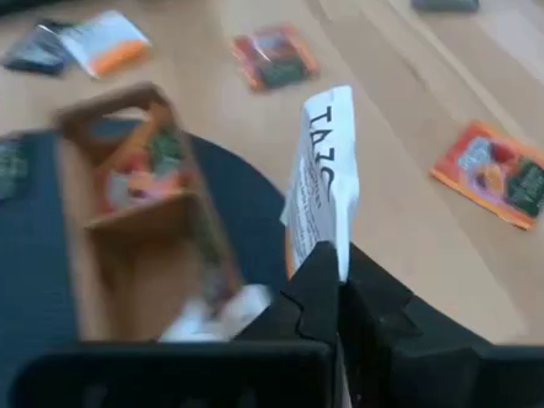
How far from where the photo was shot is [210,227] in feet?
0.742

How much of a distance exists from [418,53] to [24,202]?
35.3 centimetres

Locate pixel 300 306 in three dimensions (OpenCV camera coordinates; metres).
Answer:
(0.005, 0.018, 0.069)

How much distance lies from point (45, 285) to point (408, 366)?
282mm

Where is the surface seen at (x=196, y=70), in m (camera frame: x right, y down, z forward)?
(-0.069, -0.124, 0.377)

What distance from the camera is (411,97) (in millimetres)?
330

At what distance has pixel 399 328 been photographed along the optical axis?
61 millimetres

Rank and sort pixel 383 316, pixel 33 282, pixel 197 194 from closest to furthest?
pixel 383 316 < pixel 197 194 < pixel 33 282

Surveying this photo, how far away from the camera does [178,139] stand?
26.6 centimetres

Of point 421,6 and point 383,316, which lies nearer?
point 383,316

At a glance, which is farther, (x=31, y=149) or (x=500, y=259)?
(x=31, y=149)

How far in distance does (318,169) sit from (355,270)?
0.036m

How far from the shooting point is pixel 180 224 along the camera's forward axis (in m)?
0.258

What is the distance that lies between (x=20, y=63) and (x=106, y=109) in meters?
0.200

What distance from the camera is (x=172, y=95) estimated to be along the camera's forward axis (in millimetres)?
362

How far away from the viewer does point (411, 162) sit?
11.61 inches

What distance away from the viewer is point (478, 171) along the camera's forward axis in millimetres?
283

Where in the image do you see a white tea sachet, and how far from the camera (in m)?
[322,165], 0.110 m
